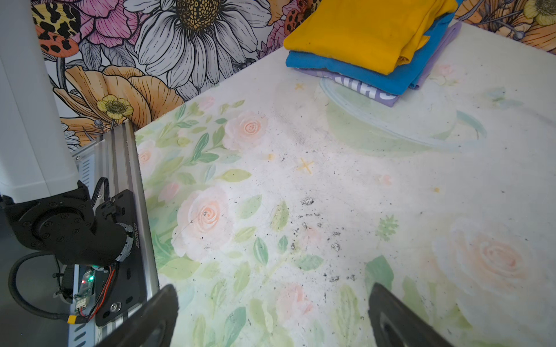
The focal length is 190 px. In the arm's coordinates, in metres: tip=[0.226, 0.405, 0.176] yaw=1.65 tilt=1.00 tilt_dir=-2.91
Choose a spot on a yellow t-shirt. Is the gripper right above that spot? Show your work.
Yellow t-shirt: at (367, 34)
Where the gripper would land: (302, 297)
Error right in the image ≈ 0.146 m
Error up in the image ≈ 0.361 m
Image right, in the arm's axes = (cos(yaw), sin(yaw)) = (cos(1.65), sin(1.65)) = (-0.079, 0.997)
Image up, in the arm's axes = (-sin(yaw), cos(yaw)) = (-0.997, -0.079)
Move = error right × image right + error up × image up = 0.146 × (-0.079, 0.997) + 0.361 × (-0.997, -0.079) = (-0.371, 0.117) m
Goal = tip + move = (0.226, 0.405) + (-0.371, 0.117) = (-0.145, 0.522) m
Distance to move = √((-0.371)² + 0.117²) = 0.389 m
Lined up (within 0.02 m)? 0.389 ≥ 0.02, so no
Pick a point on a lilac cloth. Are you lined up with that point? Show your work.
Lilac cloth: at (387, 99)
Where the gripper would land: (302, 297)
Error right in the image ≈ 0.167 m
Error up in the image ≈ 0.275 m
Image right, in the arm's axes = (cos(yaw), sin(yaw)) = (cos(1.65), sin(1.65)) = (-0.079, 0.997)
Image up, in the arm's axes = (-sin(yaw), cos(yaw)) = (-0.997, -0.079)
Move = error right × image right + error up × image up = 0.167 × (-0.079, 0.997) + 0.275 × (-0.997, -0.079) = (-0.287, 0.145) m
Goal = tip + move = (0.226, 0.405) + (-0.287, 0.145) = (-0.061, 0.550) m
Distance to move = √((-0.287)² + 0.145²) = 0.322 m
Lined up (within 0.02 m)? 0.322 ≥ 0.02, so no
